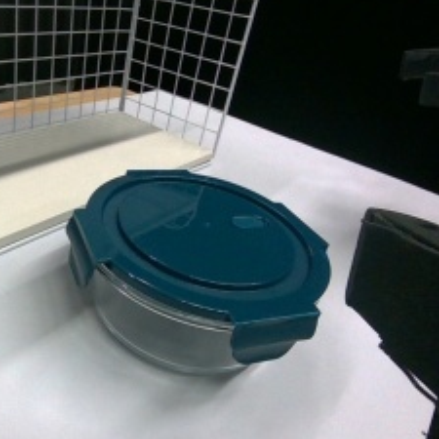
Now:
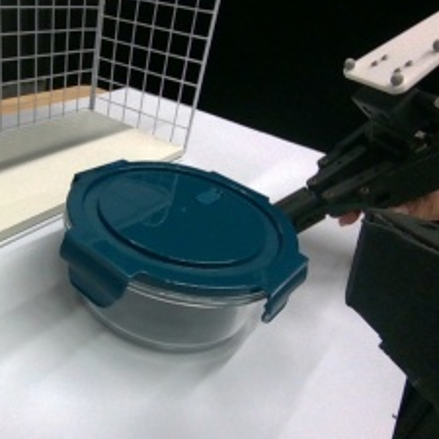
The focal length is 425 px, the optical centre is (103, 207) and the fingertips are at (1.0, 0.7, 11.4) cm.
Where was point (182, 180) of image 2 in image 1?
[209, 193]
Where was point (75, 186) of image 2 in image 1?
[97, 191]
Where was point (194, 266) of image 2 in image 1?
[208, 286]
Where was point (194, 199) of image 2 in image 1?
[220, 215]
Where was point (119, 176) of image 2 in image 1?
[143, 185]
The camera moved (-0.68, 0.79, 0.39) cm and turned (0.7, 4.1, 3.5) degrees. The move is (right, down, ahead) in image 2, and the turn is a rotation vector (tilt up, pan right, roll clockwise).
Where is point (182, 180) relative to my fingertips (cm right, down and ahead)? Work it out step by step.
Same point in image 1: (209, 193)
Lens distortion: small, but the shift is too small to rely on once the turn is undone
Depth ≈ 31.5 cm
Right of the camera = (x - centre x) · depth / focal length = (182 - 103) · 31.5 / 425 = 5.9 cm
Down from the camera = (y - centre y) · depth / focal length = (180 - 207) · 31.5 / 425 = -2.0 cm
From the fingertips = (right, down, depth) - fingertips = (5.9, -2.0, 31.5) - (1.0, 0.7, 11.4) = (4.9, -2.7, 20.1) cm
Would closing now pinch that exact spot? no
